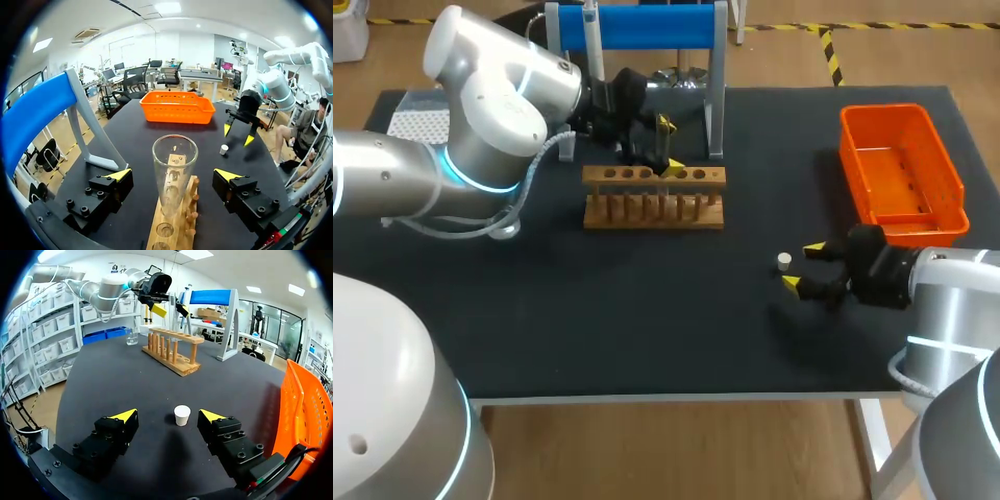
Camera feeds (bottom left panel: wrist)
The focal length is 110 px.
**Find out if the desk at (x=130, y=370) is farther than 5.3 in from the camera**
yes

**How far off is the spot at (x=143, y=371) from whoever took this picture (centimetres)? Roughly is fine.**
28 cm

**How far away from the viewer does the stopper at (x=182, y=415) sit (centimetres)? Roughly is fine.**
13 cm

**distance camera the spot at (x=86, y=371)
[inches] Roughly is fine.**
11 in

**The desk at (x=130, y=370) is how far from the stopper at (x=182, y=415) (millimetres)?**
202 mm

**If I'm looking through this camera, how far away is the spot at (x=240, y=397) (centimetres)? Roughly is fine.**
19 cm

